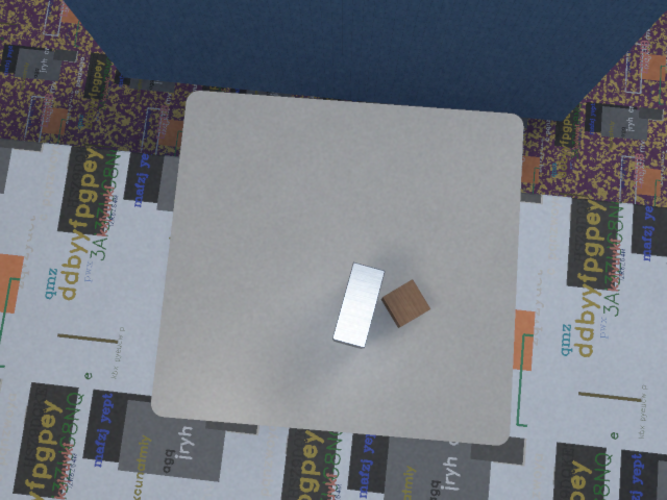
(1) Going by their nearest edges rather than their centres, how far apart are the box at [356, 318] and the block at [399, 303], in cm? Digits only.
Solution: 0.7
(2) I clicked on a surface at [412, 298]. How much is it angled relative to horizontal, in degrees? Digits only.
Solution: 0
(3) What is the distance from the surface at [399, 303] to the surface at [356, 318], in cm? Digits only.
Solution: 10.7
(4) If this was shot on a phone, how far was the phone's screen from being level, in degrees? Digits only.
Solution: 8
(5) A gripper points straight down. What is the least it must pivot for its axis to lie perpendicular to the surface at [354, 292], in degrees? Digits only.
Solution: 0
